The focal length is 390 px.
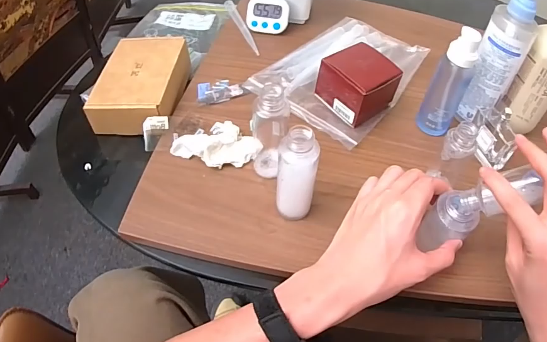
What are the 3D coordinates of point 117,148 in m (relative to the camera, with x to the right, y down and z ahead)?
(-0.215, -0.032, 0.501)

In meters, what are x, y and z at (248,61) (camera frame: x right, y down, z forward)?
(-0.041, -0.169, 0.582)

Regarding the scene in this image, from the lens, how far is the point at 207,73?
0.569m

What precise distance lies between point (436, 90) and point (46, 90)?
1.523 m

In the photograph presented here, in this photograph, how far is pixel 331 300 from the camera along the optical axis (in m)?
0.303

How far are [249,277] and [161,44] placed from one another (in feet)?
1.194

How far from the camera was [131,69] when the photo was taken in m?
0.512

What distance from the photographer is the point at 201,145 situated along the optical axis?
44.7 centimetres

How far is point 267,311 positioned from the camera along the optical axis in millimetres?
302

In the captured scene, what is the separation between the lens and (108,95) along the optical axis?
0.483 m

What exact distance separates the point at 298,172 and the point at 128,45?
0.369 metres

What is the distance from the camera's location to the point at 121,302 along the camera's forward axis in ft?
1.190

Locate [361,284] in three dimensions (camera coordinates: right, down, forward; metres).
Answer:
(0.072, 0.095, 0.305)

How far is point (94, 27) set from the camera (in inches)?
58.20

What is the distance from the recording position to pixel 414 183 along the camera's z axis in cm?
34.0
